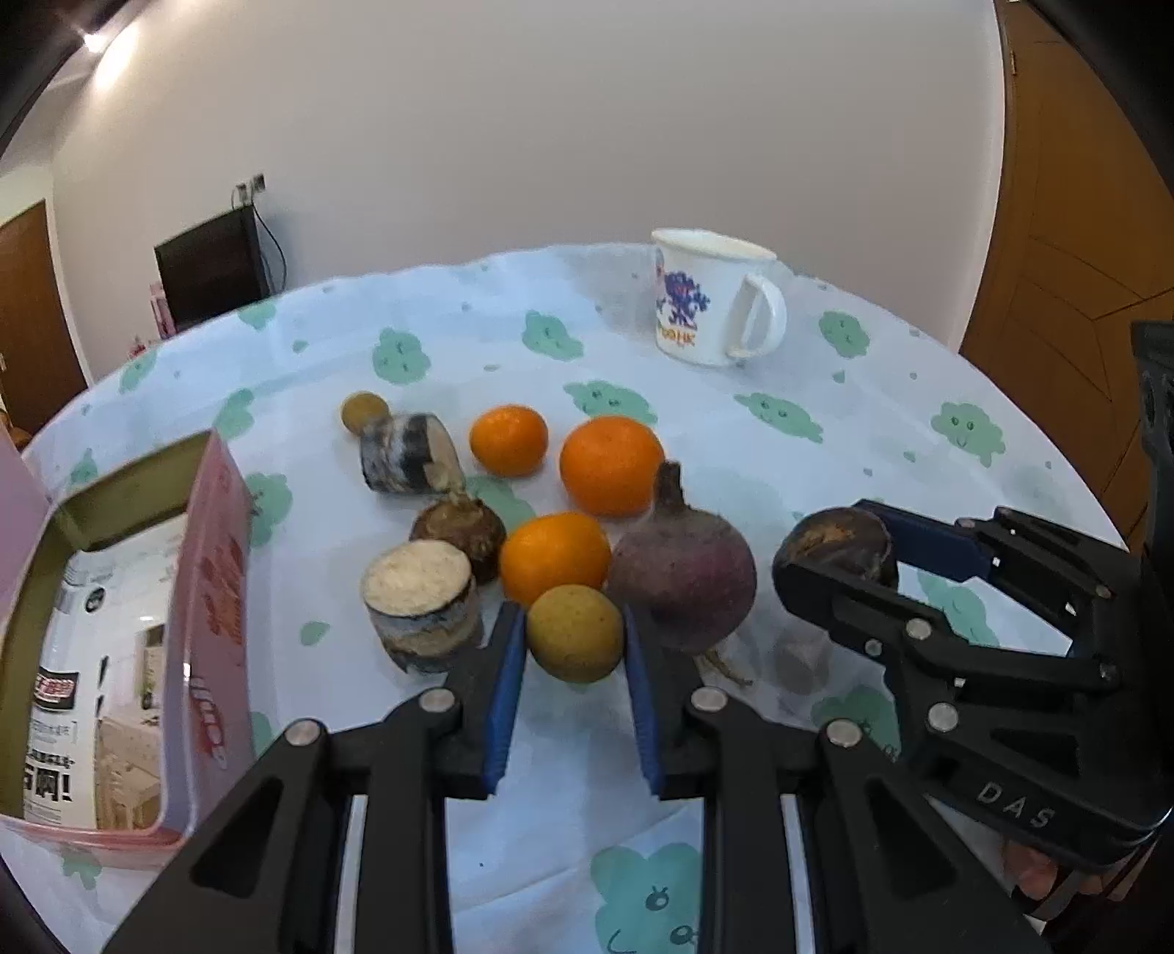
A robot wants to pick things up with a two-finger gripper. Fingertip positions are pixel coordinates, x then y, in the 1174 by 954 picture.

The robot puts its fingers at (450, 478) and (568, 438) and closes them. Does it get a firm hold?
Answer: No

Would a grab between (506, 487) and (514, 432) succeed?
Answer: Yes

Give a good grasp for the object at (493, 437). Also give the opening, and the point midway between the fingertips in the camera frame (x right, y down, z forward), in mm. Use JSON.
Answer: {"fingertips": [[485, 507], [550, 421]], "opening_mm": 75, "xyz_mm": [-27, -21, 219]}

